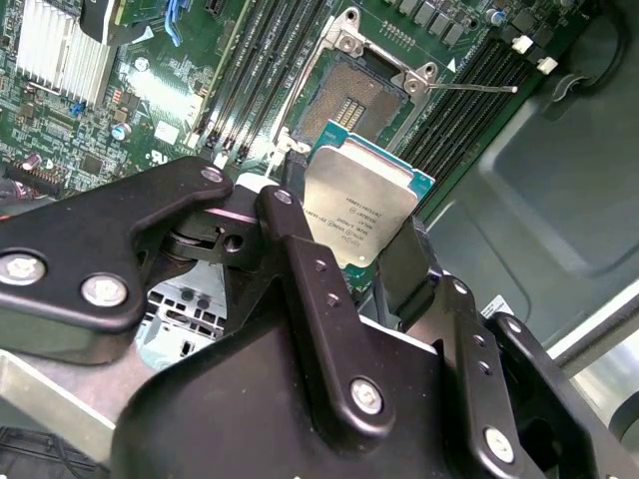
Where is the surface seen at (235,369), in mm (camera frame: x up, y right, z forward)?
(-21, -13, 63)

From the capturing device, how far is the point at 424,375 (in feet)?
0.278

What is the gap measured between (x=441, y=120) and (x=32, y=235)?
23.7 centimetres

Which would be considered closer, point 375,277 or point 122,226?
point 122,226

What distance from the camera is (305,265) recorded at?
0.083 metres

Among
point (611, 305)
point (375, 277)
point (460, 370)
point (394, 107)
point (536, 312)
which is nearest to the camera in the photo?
point (460, 370)

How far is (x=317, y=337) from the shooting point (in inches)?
2.68

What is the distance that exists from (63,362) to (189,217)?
0.045m

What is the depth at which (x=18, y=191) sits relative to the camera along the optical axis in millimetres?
265

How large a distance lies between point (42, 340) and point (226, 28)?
0.211 m

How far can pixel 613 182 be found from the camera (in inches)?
6.79

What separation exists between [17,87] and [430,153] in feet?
0.845

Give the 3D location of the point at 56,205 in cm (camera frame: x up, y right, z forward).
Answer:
(0.6, -4.7, 7.0)

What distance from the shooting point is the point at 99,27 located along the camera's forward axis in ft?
0.522

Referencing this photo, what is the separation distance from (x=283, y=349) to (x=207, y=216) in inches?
1.73

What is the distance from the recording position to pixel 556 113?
225 mm

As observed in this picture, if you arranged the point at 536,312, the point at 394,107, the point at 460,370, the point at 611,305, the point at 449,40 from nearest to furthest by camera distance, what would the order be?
the point at 460,370 → the point at 611,305 → the point at 536,312 → the point at 449,40 → the point at 394,107

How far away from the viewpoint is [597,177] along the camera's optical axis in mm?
181

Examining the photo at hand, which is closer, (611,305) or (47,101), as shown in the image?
(611,305)

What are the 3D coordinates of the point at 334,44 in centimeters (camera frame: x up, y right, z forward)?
(10.9, 0.9, 22.3)

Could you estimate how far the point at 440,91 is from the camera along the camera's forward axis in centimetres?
24.1

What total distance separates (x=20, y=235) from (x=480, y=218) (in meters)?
0.231

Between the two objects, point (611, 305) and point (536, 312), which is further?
point (536, 312)
